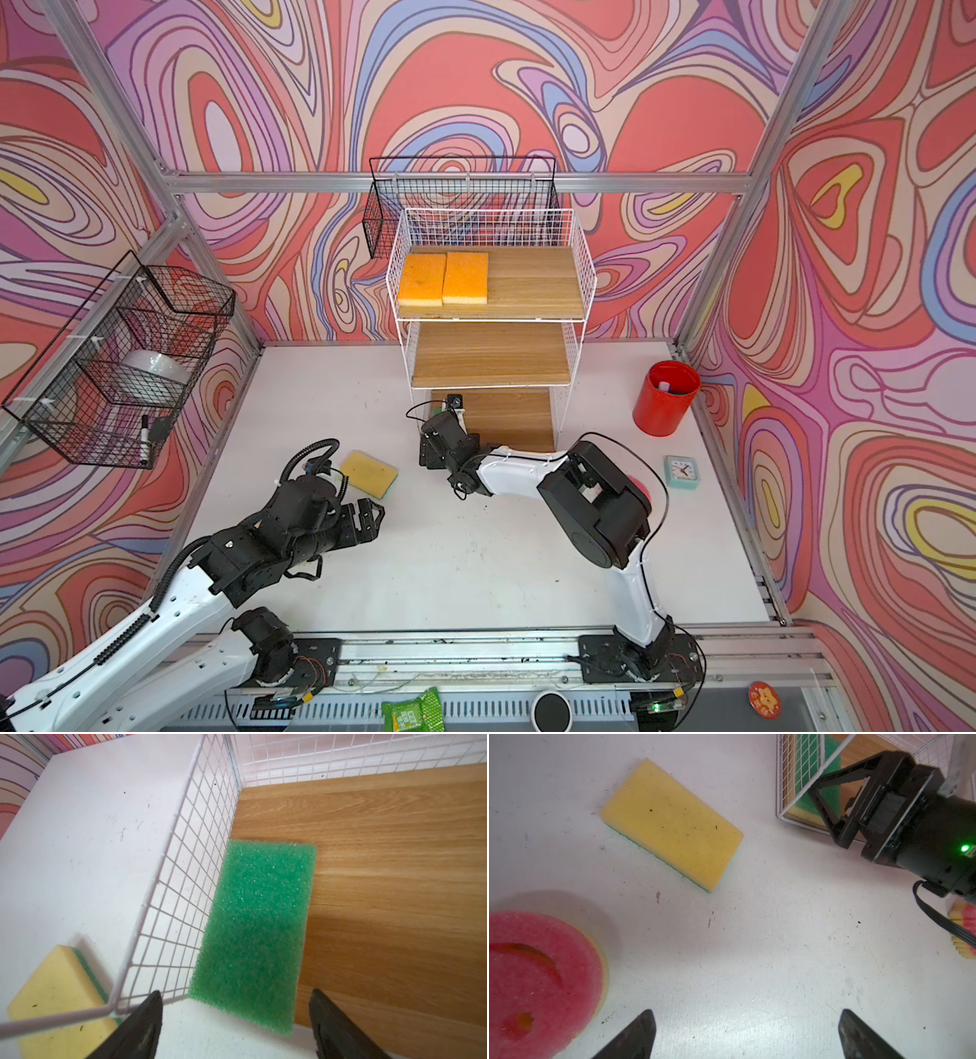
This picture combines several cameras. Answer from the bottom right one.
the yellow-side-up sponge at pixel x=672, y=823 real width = 7 cm.
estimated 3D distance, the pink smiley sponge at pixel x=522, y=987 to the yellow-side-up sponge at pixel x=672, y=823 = 16 cm.
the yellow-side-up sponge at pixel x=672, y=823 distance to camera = 19 cm.
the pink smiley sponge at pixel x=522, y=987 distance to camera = 13 cm.
